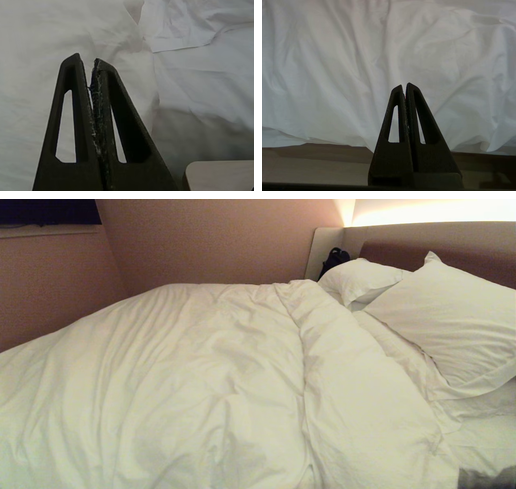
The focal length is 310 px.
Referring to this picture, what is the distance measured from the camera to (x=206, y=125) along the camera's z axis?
0.42 metres

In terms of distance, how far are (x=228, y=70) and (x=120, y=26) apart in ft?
0.54

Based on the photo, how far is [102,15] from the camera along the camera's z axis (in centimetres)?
34.7

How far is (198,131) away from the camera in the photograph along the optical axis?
1.378ft

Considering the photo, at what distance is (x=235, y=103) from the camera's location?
42.0 cm

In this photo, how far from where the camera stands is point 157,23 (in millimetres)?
450

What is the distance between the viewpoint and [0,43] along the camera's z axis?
0.32 m

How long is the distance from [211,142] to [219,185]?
62 mm

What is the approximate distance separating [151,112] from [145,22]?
0.536 feet

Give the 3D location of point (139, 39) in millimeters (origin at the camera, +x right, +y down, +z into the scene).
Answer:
(13, -65, 365)

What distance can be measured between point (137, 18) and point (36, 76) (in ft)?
0.48

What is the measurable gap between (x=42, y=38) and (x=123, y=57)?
0.302 ft

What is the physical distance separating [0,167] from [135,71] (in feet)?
0.56

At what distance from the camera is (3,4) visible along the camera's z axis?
33.6 cm

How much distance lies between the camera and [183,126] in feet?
1.36

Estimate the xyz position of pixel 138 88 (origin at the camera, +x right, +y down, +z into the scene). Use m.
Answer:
(0.010, -0.008, 0.343)

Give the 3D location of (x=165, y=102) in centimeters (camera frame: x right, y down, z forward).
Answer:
(4.5, 0.9, 40.4)

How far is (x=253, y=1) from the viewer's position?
45.5cm
